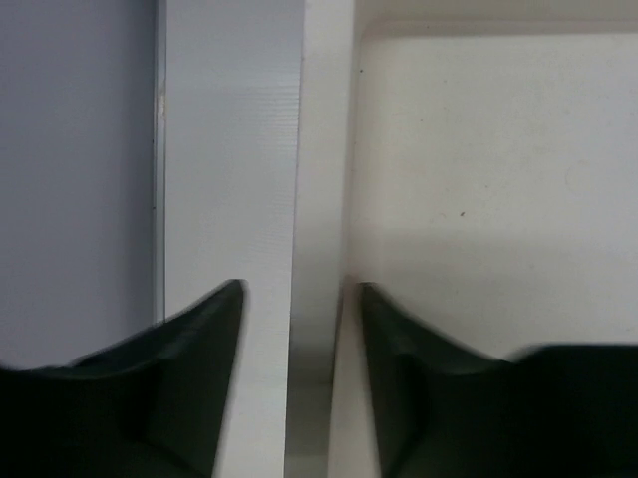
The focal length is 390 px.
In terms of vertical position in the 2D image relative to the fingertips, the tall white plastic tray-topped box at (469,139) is further up.
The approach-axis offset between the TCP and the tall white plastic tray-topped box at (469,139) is 3.6 cm.
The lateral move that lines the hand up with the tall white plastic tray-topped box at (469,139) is 6.0 cm right.
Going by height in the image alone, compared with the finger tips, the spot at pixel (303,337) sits lower.
